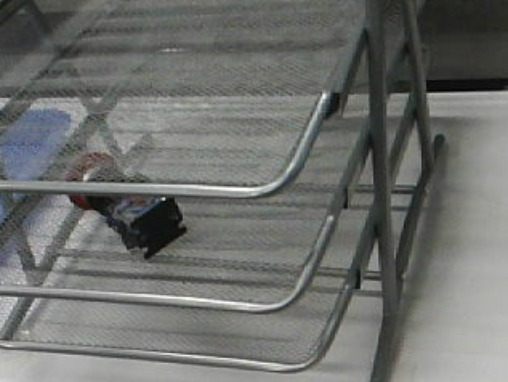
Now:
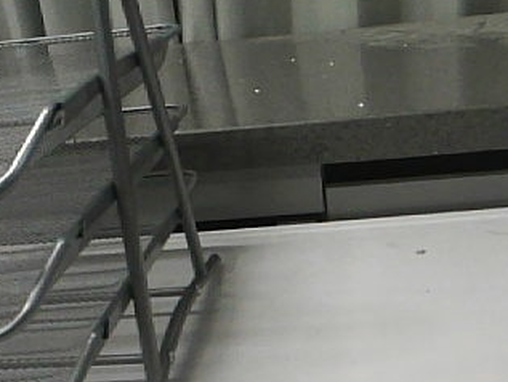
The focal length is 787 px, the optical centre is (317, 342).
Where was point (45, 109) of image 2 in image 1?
[323, 94]
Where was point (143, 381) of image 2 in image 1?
[378, 294]
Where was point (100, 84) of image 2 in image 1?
[366, 36]
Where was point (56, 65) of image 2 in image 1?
out of view
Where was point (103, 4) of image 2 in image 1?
out of view
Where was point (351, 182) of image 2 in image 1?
out of view
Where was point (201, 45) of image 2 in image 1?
out of view
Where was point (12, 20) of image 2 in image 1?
out of view
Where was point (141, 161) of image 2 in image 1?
[391, 83]
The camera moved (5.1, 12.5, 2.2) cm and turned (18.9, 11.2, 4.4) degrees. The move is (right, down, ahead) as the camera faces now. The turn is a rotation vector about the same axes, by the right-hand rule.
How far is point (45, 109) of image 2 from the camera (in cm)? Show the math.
Same point in image 1: (323, 94)
Lens distortion: small
With the camera's turn undone = (323, 94) rotated by (-18.9, -11.2, -4.4) degrees = (161, 366)
Parallax in y = 366 − 109 = 257 px
Pixels from centre = 366 − 342 = 24 px
Depth = (focal length × move down − pixels from centre × move ahead) ÷ parallax = (787 × 12.5 − 24 × 2.2) ÷ 257 = (9837.5 − 52.8) ÷ 257 = 9784.7 ÷ 257 = 38.1 cm
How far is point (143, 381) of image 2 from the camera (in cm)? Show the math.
Same point in image 1: (378, 294)
Lens distortion: small
With the camera's turn undone = (378, 294) rotated by (-18.9, -11.2, -4.4) degrees = (228, 561)
Parallax in y = 561 − 381 = 180 px
Pixels from centre = 561 − 342 = 219 px
Depth = (focal length × move down − pixels from centre × move ahead) ÷ parallax = (787 × 12.5 − 219 × 2.2) ÷ 180 = (9837.5 − 481.8) ÷ 180 = 9355.7 ÷ 180 = 52.0 cm
